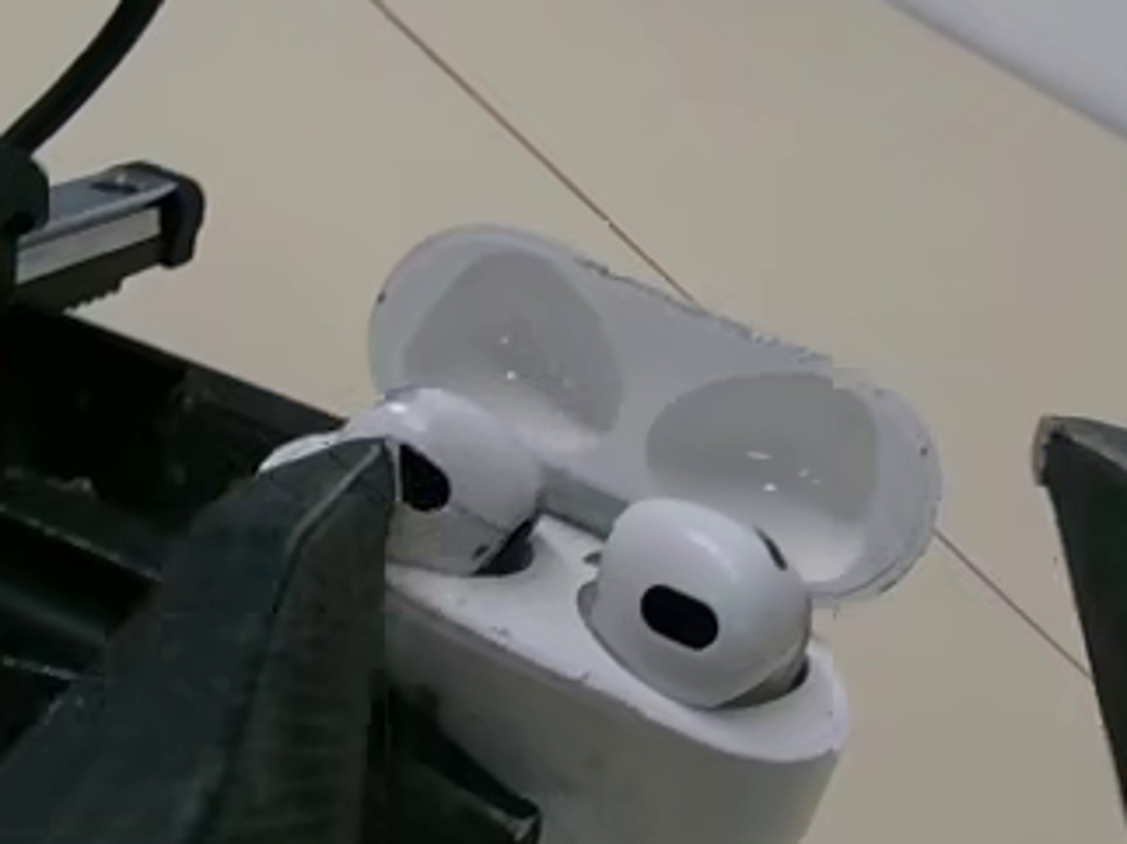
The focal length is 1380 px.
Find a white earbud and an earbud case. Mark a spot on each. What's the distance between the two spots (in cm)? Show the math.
White earbud: pixel (698, 604), depth ≈ 10.1 cm
Earbud case: pixel (635, 393), depth ≈ 11.3 cm
Offset across the image ≈ 1.6 cm
Depth offset = 11.3 - 10.1 = 1.2 cm
Straight-line distance = √(offset across the image² + depth offset²) = √(1.6² + 1.2²) = 2.0 cm
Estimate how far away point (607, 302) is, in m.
0.114
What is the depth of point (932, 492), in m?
0.101
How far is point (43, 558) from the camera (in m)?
0.110
